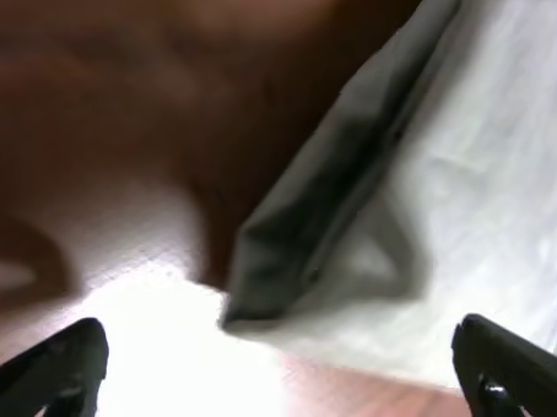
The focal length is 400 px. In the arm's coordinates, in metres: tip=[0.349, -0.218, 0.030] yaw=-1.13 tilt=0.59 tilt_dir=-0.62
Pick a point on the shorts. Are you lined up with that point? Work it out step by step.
Shorts: at (291, 276)
Spot straight below the gripper: (217, 281)
Gap right in the image ~ 0.024 m
Gap up in the image ~ 0.000 m
Image right, in the arm's axes = (cos(yaw), sin(yaw)) = (cos(-1.13), sin(-1.13)) = (0.427, -0.904)
Image up, in the arm's axes = (-sin(yaw), cos(yaw)) = (0.904, 0.427)
Move = gap right * image right + gap up * image up = 0.024 * (0.427, -0.904) + 0.000 * (0.904, 0.427) = (0.010, -0.022) m
New position = tip + move = (0.349, -0.218) + (0.010, -0.022) = (0.359, -0.240) m
Length of the move = sqrt(0.010**2 + (-0.022)**2) = 0.024 m
Lined up (within 0.02 m)? 0.024 >= 0.02, so no
